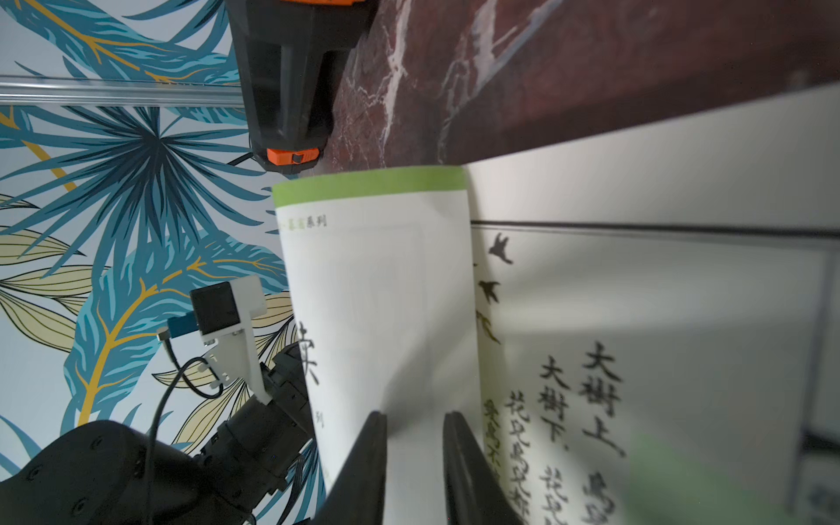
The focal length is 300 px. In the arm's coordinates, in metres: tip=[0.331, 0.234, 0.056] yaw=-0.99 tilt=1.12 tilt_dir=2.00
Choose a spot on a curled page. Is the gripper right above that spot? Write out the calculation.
Curled page: at (377, 295)
Where the gripper would land: (441, 415)
Offset right in the picture ≈ -0.018 m
Offset up in the picture ≈ 0.036 m
Picture right, in the arm's axes = (cos(yaw), sin(yaw)) = (cos(-0.99), sin(-0.99)) = (0.549, -0.836)
Picture up, in the arm's axes = (-sin(yaw), cos(yaw)) = (0.836, 0.549)
Move = offset right × picture right + offset up × picture up = -0.018 × (0.549, -0.836) + 0.036 × (0.836, 0.549) = (0.020, 0.035) m
Goal = tip + move = (0.331, 0.234) + (0.020, 0.035) = (0.351, 0.269) m
Distance to move = √(0.020² + 0.035²) = 0.040 m
Lined up (within 0.02 m)? 0.040 ≥ 0.02, so no
